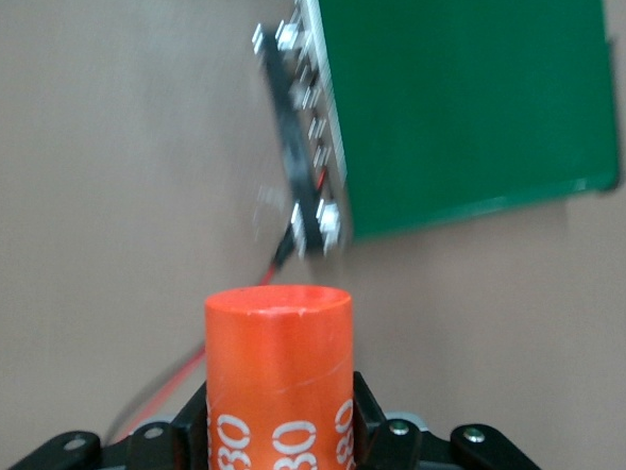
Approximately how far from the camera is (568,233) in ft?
0.965

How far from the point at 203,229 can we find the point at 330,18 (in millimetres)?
142

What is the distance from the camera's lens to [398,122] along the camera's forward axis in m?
0.200

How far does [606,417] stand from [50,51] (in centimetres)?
45.5

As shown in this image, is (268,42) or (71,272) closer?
(268,42)

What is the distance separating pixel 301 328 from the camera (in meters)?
0.108

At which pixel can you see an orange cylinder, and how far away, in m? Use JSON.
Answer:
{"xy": [276, 386], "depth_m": 0.107}

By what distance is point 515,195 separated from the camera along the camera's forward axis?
21.5 cm

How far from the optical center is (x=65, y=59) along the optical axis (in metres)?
0.241

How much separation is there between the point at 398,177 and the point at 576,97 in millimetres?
103

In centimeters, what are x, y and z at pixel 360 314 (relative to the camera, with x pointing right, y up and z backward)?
(3.2, -5.3, -27.8)

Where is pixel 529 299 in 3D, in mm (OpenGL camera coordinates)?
(156, -46, -294)

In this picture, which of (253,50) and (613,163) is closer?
(613,163)

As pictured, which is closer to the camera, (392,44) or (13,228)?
(392,44)

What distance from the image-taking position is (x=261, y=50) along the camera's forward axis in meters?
0.218

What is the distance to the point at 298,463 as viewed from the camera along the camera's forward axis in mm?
107

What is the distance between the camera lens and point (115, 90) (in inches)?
9.69

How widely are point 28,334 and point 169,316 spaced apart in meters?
0.085
